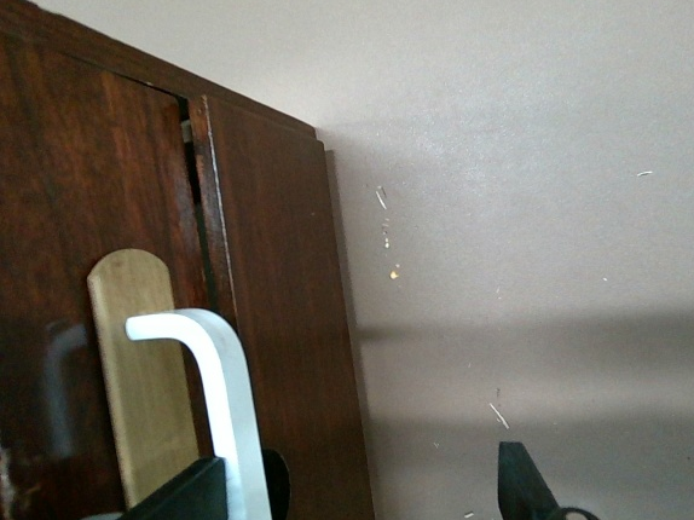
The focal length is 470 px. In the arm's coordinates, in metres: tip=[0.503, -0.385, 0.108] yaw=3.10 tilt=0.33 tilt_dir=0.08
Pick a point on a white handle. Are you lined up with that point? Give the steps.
White handle: pixel (202, 330)
Where the gripper would land: (436, 357)
Offset right in the picture ≈ -0.034 m
Offset up in the picture ≈ 0.051 m
Picture right, in the arm's axes = (cos(yaw), sin(yaw)) = (cos(3.10), sin(3.10)) = (-0.999, 0.042)
Picture up, in the arm's axes = (-sin(yaw), cos(yaw)) = (-0.042, -0.999)
Move = offset right · picture right + offset up · picture up = -0.034 · (-0.999, 0.042) + 0.051 · (-0.042, -0.999) = (0.032, -0.052) m
New position = tip + move = (0.503, -0.385) + (0.032, -0.052) = (0.535, -0.437) m
Length of the move = √(0.032² + (-0.052)²) = 0.061 m
Lined up (within 0.02 m)? 0.061 ≥ 0.02, so no
